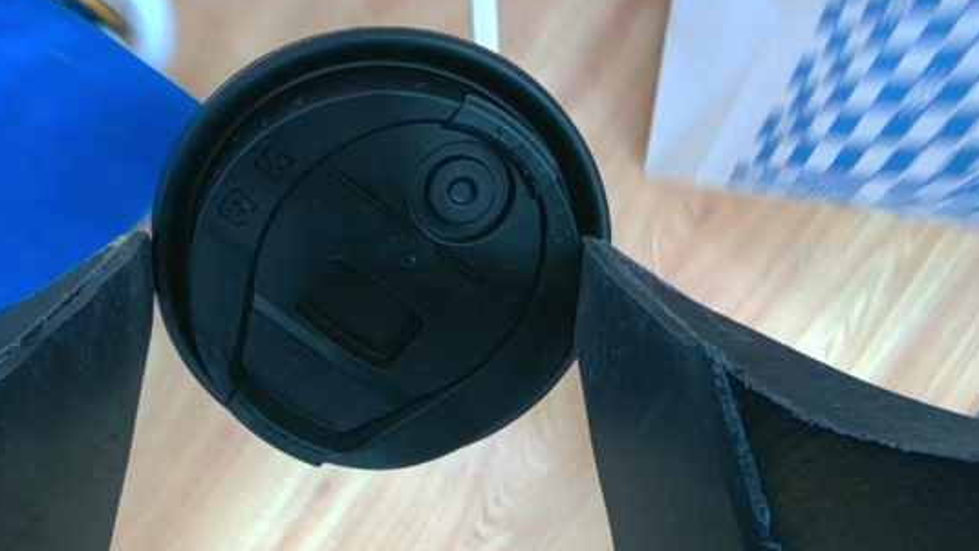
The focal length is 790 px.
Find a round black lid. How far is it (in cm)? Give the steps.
Pixel: (379, 202)
Edge pixels: (311, 460), (435, 33)
Span in pixels = sqrt((435 - 311)^2 + (460 - 33)^2) = 445 px
True span ≈ 8.2 cm
Depth = focal length * true span / span in pixels = 790 * 8.2 / 445 = 14.6 cm
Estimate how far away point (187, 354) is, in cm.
14.6
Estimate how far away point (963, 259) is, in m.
0.404
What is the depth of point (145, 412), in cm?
43.3
